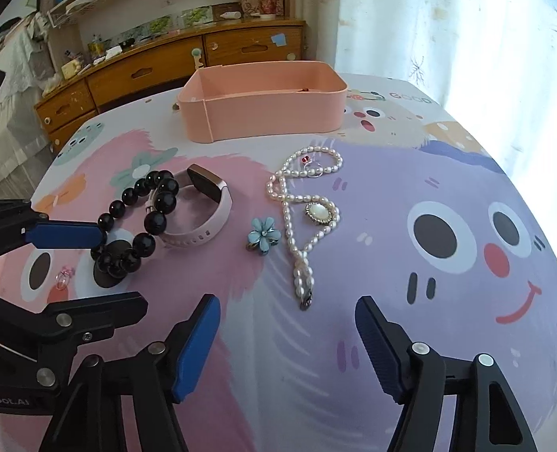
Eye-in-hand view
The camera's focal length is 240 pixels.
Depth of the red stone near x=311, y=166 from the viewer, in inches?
8.1 inches
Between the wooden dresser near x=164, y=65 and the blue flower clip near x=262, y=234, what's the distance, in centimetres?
87.9 centimetres
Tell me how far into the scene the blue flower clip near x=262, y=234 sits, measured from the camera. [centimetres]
14.9 centimetres
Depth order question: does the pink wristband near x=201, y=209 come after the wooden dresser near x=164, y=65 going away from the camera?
nope
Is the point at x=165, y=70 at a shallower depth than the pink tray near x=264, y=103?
nope
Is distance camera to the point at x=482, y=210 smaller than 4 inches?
nope
